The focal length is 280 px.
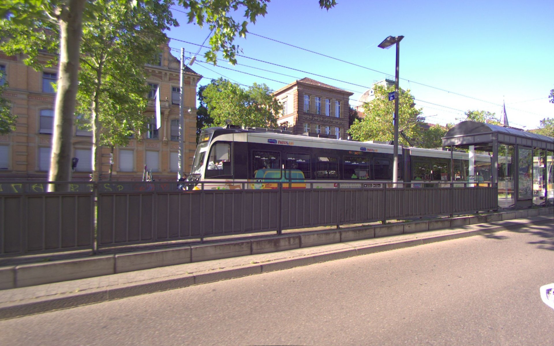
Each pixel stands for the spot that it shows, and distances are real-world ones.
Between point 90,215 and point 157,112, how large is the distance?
29.8 m

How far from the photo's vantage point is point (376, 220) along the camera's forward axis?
663 centimetres

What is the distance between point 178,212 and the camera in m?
4.36

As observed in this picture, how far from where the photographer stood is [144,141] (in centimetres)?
3452

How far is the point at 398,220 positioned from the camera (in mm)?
6915

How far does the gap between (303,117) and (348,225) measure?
4126 cm

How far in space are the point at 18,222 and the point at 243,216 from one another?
289 cm

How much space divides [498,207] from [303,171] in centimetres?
767

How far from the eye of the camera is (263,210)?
5101 mm

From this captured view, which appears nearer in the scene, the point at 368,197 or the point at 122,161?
the point at 368,197

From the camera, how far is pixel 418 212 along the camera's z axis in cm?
730

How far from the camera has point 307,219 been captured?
5.51 m

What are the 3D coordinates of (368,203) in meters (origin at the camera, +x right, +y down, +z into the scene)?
(2.02, 0.63, 6.45)

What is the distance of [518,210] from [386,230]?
701cm

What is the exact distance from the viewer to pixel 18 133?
2996cm

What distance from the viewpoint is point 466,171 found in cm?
1021

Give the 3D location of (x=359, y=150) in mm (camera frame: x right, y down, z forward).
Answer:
(4465, -1333, 15844)

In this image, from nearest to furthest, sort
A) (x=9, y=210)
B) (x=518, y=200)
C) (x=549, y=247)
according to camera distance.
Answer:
(x=9, y=210), (x=549, y=247), (x=518, y=200)

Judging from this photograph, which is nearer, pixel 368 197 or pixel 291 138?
pixel 368 197

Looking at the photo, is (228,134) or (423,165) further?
(423,165)

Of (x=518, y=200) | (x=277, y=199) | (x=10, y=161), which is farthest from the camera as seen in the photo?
(x=10, y=161)

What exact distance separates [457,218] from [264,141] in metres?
7.88

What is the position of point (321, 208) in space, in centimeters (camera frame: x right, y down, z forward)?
(85, 65, 574)
